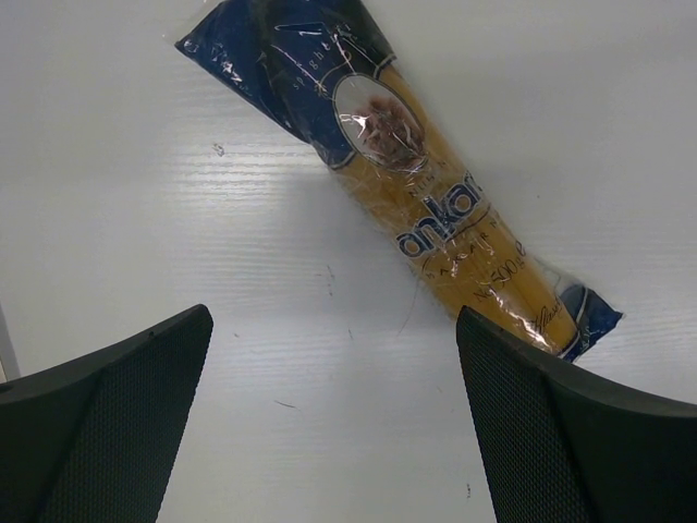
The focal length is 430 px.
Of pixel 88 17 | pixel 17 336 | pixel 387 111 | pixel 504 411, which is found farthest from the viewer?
pixel 17 336

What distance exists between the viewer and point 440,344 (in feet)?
0.90

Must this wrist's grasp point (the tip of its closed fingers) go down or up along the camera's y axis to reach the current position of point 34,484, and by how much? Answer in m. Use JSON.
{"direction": "down", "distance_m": 0.018}

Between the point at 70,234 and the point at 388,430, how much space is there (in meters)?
0.24

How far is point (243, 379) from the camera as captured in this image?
11.10 inches

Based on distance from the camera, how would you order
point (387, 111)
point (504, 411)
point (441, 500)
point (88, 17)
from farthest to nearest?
point (441, 500)
point (88, 17)
point (387, 111)
point (504, 411)

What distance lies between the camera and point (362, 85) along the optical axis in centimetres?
19.8

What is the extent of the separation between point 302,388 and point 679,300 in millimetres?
246

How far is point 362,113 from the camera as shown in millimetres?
201

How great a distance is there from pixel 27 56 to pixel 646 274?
38.0 cm

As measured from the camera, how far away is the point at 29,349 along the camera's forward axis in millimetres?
278

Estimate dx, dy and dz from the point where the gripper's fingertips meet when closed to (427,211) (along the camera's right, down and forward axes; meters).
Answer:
(0.045, -0.043, 0.063)

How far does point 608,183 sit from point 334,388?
0.21 m

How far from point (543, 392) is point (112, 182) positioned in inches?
9.98

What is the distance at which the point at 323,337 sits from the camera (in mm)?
273

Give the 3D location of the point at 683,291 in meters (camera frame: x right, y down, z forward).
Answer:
(0.209, 0.016, 0.263)

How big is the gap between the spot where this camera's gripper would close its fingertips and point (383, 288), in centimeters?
11.9

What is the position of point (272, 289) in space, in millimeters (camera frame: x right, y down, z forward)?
(-47, 15, 265)

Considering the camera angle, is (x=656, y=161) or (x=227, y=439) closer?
(x=656, y=161)

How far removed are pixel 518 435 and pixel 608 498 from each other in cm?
2.9

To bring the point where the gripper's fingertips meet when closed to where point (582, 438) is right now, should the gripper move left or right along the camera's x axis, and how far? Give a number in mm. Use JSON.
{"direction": "right", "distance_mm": 44}

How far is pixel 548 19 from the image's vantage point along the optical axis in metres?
0.23

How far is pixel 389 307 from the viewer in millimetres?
268

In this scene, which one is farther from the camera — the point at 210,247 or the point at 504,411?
the point at 210,247

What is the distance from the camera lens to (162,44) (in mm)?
230

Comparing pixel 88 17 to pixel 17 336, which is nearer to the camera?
pixel 88 17

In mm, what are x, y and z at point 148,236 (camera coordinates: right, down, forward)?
(-121, -17, 257)
